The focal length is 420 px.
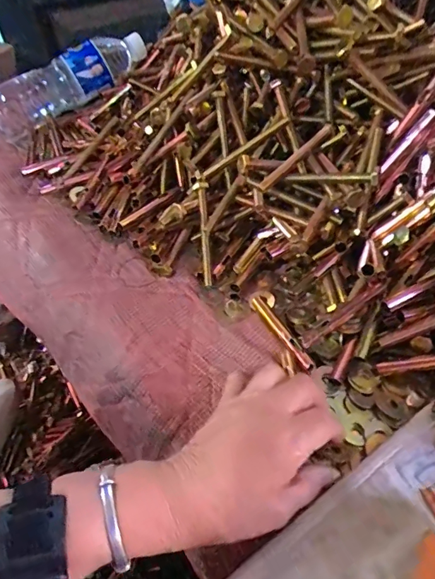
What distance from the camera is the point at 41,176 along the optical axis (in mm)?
503

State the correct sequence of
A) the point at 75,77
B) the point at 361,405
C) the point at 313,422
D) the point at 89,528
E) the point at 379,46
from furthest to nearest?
the point at 75,77
the point at 379,46
the point at 361,405
the point at 313,422
the point at 89,528

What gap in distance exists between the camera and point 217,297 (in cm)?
41.4

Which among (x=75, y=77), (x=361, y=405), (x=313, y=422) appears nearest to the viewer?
(x=313, y=422)

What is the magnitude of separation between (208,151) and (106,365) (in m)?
0.240

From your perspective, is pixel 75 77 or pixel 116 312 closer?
pixel 116 312

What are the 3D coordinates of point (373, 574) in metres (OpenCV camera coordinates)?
(0.091, 0.166, 0.248)

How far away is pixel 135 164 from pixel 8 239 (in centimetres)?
16.5

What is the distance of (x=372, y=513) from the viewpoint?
10.69 inches

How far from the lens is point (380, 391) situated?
34.5 centimetres

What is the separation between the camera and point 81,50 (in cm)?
54.6

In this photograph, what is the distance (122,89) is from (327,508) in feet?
1.638

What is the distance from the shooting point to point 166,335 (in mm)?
376

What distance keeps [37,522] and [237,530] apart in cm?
11.3

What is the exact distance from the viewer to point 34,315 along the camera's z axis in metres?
0.441

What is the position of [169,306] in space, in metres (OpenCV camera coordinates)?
(-0.045, 0.016, 0.402)

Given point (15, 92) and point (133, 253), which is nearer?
point (133, 253)

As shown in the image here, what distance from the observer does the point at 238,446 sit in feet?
0.883

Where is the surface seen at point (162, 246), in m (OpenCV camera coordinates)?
(-0.056, -0.043, 0.430)

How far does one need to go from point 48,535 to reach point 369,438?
0.222m

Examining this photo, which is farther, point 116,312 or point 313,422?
point 116,312

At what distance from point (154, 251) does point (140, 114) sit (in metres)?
0.187

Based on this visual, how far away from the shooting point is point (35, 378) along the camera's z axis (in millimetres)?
663
